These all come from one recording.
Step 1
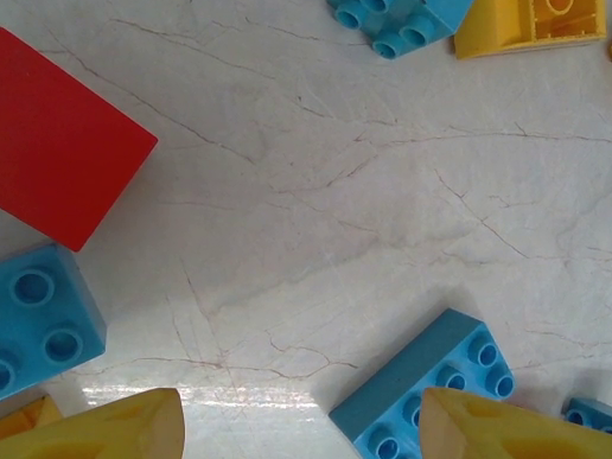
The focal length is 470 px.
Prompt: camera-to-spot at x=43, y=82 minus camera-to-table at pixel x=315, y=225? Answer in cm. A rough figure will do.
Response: -6

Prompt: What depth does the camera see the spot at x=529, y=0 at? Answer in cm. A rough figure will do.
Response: 15

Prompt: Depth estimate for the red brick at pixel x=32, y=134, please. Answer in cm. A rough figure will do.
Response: 10

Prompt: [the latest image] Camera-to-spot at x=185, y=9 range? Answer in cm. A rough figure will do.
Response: 14

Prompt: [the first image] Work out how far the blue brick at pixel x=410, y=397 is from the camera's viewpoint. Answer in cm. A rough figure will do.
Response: 16

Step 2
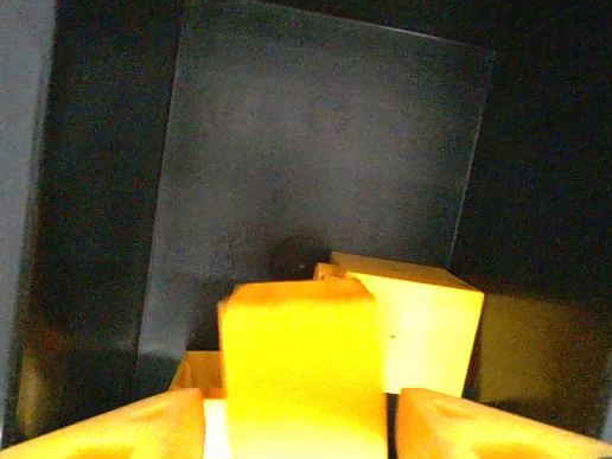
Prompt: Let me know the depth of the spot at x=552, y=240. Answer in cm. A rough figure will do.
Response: 11

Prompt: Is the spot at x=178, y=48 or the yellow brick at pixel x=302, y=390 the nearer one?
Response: yellow brick at pixel x=302, y=390

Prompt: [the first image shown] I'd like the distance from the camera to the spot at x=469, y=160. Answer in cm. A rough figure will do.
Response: 18

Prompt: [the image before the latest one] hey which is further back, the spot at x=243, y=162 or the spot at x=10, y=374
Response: spot at x=243, y=162

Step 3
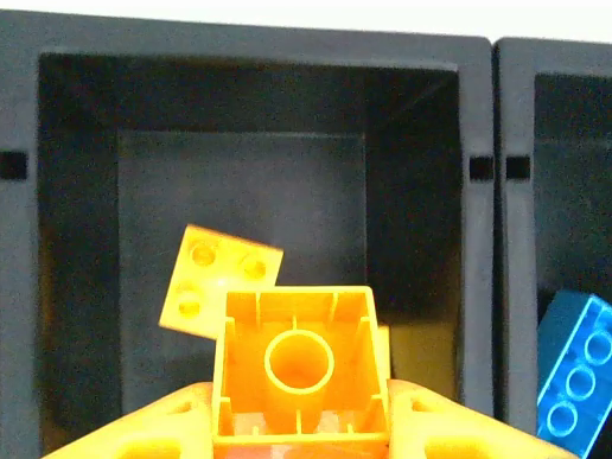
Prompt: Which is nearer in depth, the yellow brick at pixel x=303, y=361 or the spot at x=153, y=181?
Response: yellow brick at pixel x=303, y=361

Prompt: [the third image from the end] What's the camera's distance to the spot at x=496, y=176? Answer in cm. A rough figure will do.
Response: 19

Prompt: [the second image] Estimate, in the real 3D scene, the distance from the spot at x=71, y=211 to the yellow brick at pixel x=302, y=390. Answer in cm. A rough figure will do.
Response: 6

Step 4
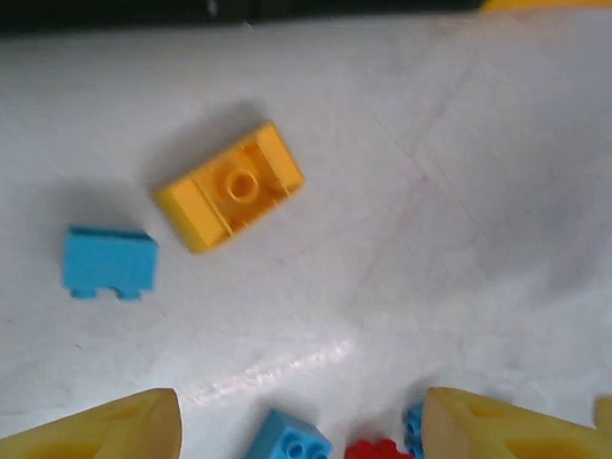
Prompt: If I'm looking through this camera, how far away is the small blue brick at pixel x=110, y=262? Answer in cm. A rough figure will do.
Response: 16

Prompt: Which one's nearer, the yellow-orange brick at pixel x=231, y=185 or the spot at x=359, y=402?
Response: yellow-orange brick at pixel x=231, y=185

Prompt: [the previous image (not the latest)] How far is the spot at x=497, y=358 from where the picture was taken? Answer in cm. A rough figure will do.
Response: 12

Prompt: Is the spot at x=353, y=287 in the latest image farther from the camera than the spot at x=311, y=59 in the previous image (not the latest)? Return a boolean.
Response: True

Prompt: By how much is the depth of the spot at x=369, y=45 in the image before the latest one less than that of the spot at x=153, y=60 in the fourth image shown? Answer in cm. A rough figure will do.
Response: 8

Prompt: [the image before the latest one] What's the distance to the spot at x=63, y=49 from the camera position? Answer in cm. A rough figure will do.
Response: 10

